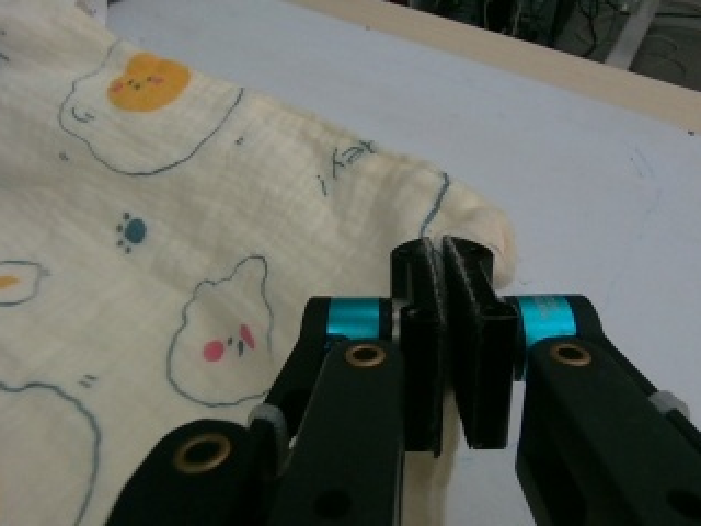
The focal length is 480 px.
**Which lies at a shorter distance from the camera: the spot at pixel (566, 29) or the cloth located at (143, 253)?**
The cloth located at (143, 253) is closest.

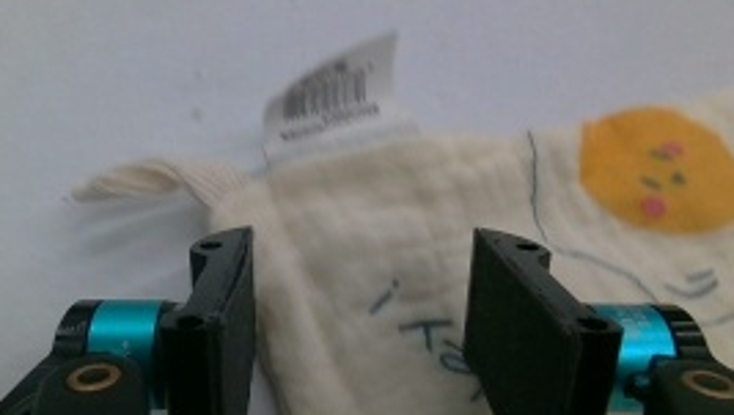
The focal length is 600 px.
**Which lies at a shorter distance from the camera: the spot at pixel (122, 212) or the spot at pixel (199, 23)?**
The spot at pixel (122, 212) is closest.

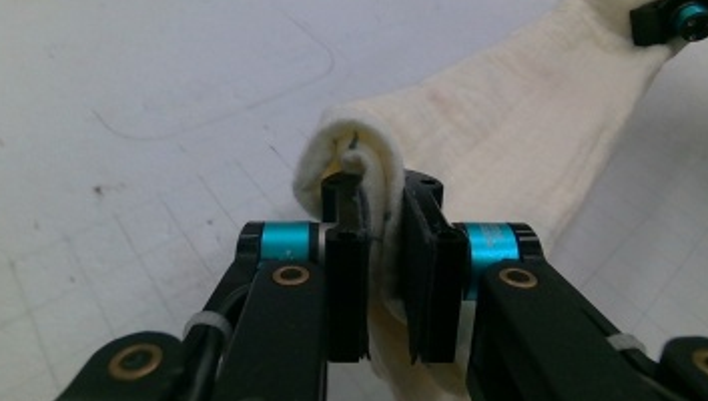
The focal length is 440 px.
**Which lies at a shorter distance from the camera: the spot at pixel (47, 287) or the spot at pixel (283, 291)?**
The spot at pixel (283, 291) is closest.

